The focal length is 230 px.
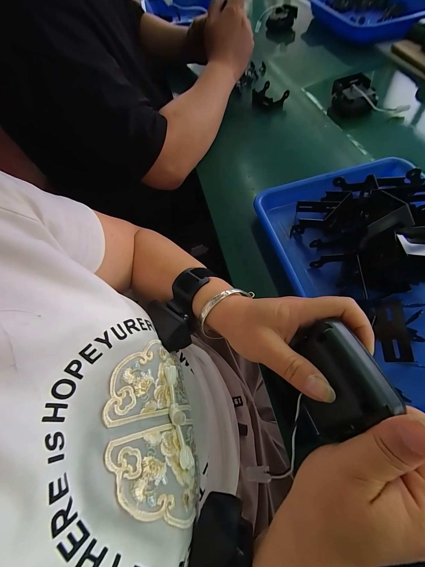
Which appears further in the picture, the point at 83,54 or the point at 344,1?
the point at 344,1

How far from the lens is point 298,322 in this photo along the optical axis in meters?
0.179

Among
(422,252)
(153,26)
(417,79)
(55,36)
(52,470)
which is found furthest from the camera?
(153,26)

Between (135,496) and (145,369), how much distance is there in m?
0.079

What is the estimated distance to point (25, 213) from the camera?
0.178 m

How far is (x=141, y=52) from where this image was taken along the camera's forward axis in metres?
0.679

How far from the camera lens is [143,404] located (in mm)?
190

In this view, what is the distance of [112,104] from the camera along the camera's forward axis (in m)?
0.363

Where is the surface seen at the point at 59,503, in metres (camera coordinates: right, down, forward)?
(-0.083, 0.121, 0.137)

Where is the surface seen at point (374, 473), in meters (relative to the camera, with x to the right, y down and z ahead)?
(0.085, 0.099, 0.121)

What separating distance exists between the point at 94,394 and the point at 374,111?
65.7 cm

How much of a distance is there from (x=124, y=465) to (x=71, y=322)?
104 mm

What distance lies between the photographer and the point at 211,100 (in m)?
0.423

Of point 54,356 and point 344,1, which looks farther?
point 344,1

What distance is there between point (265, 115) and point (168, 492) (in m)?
0.645

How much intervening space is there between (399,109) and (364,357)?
0.555m

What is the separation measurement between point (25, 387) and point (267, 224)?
0.939 feet

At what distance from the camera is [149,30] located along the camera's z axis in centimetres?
62.5

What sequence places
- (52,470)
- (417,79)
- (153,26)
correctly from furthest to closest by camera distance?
(153,26)
(417,79)
(52,470)

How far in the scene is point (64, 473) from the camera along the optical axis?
0.146 m

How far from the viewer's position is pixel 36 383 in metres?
0.153

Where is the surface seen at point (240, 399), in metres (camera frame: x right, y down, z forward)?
(0.044, 0.176, 0.360)
